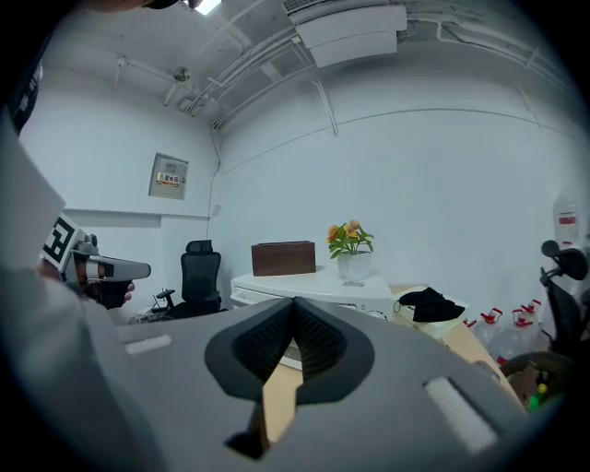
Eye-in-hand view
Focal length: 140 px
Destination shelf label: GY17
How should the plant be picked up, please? Please hold it gently by its pot and keep it upright, avoiding the flowers and leaves.
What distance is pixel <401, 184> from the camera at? 0.845 meters
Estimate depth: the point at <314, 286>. 0.318 meters
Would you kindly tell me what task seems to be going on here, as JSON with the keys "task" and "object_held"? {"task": "unclear; a gripper is facing a white surface with a box and a potted plant on it", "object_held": null}
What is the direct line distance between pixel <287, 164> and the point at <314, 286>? 1.312 meters
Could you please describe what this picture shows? It is a fisheye view over a gripper with dark ribbed fingers in a white-walled room, with a brown box and a potted plant on a white surface, a black office chair, a dark cloth and some clear containers with red tops.
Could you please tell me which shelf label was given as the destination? The destination shelf label is GY17.
